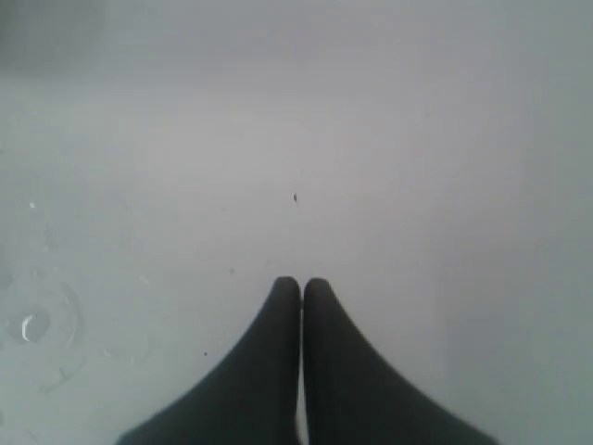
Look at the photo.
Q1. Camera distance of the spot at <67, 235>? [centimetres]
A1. 24.4 centimetres

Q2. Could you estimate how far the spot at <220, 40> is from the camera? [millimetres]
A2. 276 millimetres

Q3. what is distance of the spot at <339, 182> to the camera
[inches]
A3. 9.9 inches

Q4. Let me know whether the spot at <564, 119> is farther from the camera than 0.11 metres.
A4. Yes

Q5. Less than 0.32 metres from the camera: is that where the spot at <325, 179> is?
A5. Yes

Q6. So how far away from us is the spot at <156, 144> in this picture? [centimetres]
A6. 25.9 centimetres

